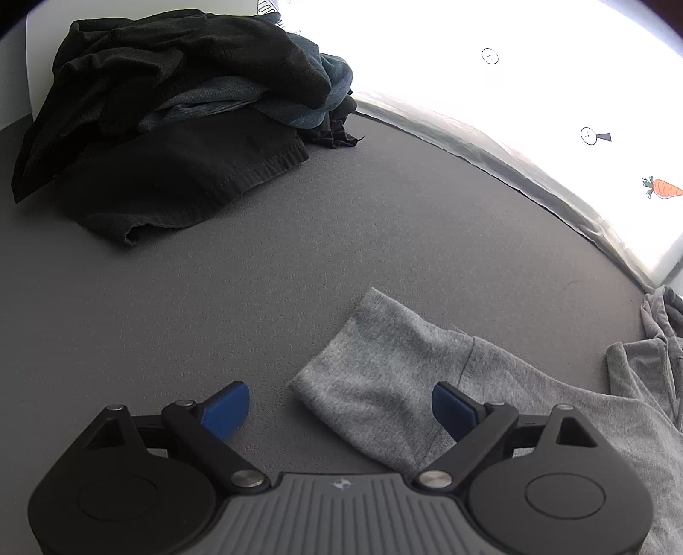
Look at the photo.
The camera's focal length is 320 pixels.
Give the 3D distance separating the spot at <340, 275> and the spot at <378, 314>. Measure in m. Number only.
0.043
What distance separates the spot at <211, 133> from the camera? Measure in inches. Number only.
9.1
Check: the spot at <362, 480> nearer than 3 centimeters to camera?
no
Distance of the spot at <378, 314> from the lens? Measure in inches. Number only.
7.7
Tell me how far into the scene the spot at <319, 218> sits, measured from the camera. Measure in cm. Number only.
26.1
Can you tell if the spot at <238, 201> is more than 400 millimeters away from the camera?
no
